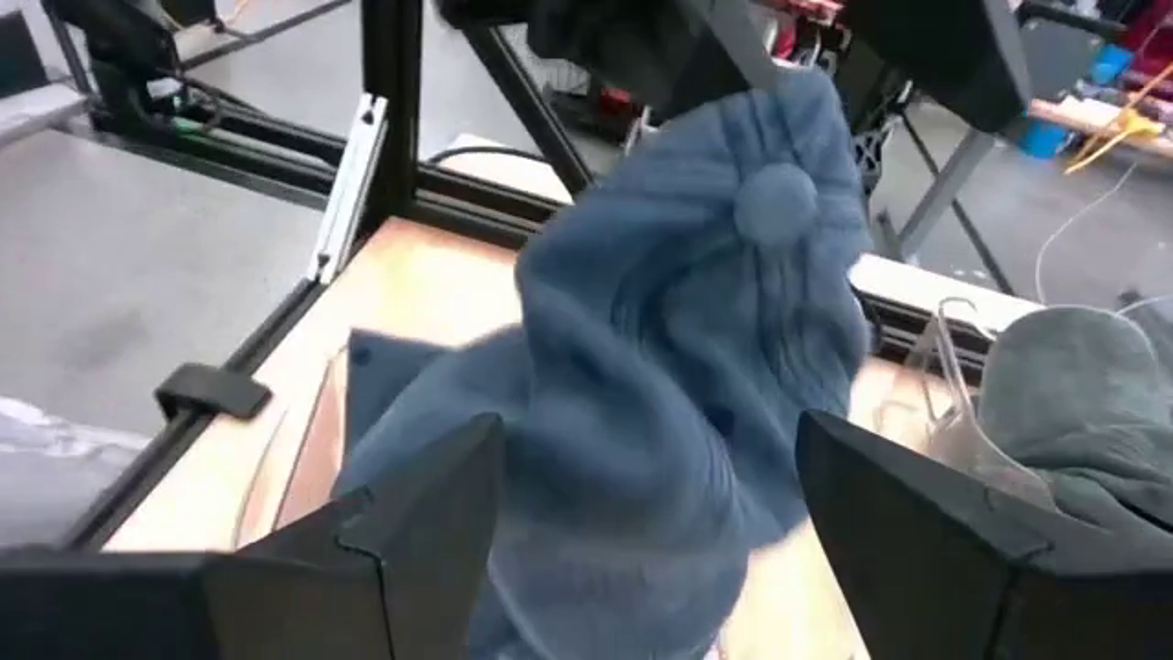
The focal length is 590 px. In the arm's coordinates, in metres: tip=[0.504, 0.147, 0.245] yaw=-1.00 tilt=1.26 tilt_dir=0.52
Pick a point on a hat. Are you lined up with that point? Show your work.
Hat: at (697, 369)
Where the gripper would land if it went straight down: (643, 440)
Offset right in the image ≈ 0.010 m
Offset up in the image ≈ 0.016 m
Image right, in the arm's axes = (cos(yaw), sin(yaw)) = (cos(-1.00), sin(-1.00)) = (0.540, -0.841)
Image up, in the arm's axes = (-sin(yaw), cos(yaw)) = (0.841, 0.540)
Move = offset right × image right + offset up × image up = 0.010 × (0.540, -0.841) + 0.016 × (0.841, 0.540) = (0.019, 0.000) m
New position = tip + move = (0.504, 0.147) + (0.019, 0.000) = (0.523, 0.147) m
Distance to move = √(0.019² + 0.000²) = 0.019 m
Lined up (within 0.02 m)? 0.019 < 0.02, so yes
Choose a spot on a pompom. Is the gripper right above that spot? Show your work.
Pompom: at (779, 193)
Where the gripper would land if it went straight down: (643, 440)
Offset right in the image ≈ 0.020 m
Offset up in the image ≈ 0.033 m
Image right, in the arm's axes = (cos(yaw), sin(yaw)) = (cos(-1.00), sin(-1.00)) = (0.540, -0.841)
Image up, in the arm's axes = (-sin(yaw), cos(yaw)) = (0.841, 0.540)
Move = offset right × image right + offset up × image up = 0.020 × (0.540, -0.841) + 0.033 × (0.841, 0.540) = (0.039, 0.001) m
New position = tip + move = (0.504, 0.147) + (0.039, 0.001) = (0.543, 0.148) m
Distance to move = √(0.039² + 0.001²) = 0.039 m
Lined up (within 0.02 m)? 0.039 ≥ 0.02, so no
